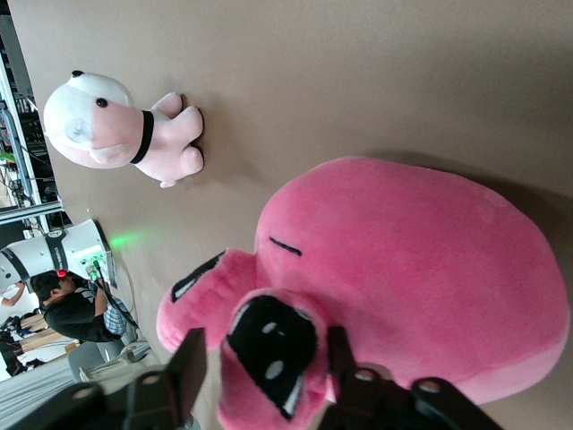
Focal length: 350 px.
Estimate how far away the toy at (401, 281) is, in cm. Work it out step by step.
True size: about 17.7 cm
Edge pixels: (158, 316), (554, 260)
Apparent size = sqrt((554 - 158)^2 + (316 - 260)^2) = 400 px
Depth = focal length * true size / apparent size = 350 * 17.7 / 400 = 15.5 cm
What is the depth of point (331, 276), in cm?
14.8
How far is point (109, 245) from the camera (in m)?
1.117
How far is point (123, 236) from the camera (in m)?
0.961
